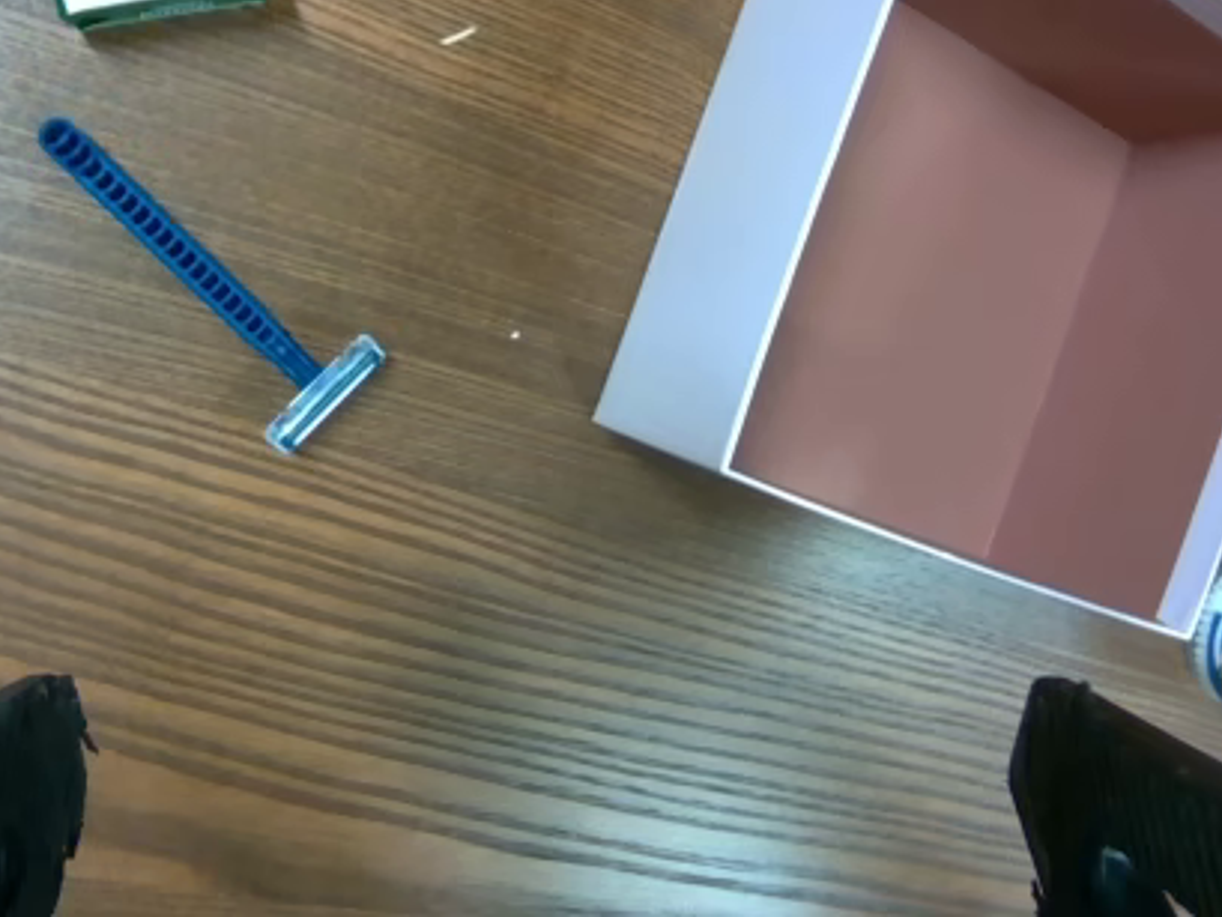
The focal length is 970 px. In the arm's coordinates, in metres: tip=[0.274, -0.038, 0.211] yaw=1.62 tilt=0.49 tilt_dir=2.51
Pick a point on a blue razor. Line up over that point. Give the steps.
Blue razor: at (324, 383)
Spot straight below the gripper: (327, 430)
Gap right in the image ~ -0.002 m
Gap up in the image ~ 0.015 m
Image right, in the arm's axes = (cos(yaw), sin(yaw)) = (cos(1.62), sin(1.62)) = (-0.049, 0.999)
Image up, in the arm's axes = (-sin(yaw), cos(yaw)) = (-0.999, -0.049)
Move = gap right * image right + gap up * image up = -0.002 * (-0.049, 0.999) + 0.015 * (-0.999, -0.049) = (-0.015, -0.003) m
Target = tip + move = (0.274, -0.038) + (-0.015, -0.003) = (0.259, -0.041) m
Length of the move = sqrt((-0.015)**2 + (-0.003)**2) = 0.015 m
Lined up already (within 0.02 m)? 0.015 < 0.02, so yes
